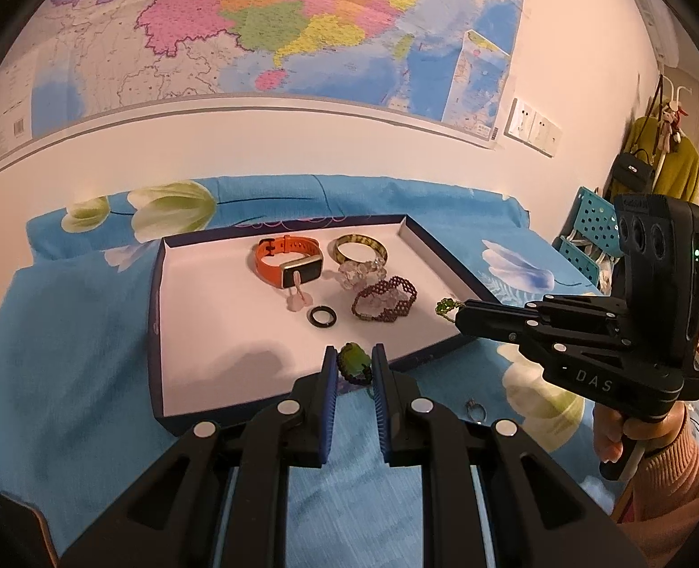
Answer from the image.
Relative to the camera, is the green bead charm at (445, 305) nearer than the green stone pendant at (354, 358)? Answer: no
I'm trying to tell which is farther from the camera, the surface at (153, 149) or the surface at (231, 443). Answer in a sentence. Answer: The surface at (153, 149) sits farther back.
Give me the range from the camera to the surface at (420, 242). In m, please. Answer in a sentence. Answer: The depth is 0.339 m.
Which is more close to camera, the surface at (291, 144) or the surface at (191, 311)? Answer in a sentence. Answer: The surface at (191, 311) is the nearer one.
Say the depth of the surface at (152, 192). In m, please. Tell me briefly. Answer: 0.272 m, roughly.
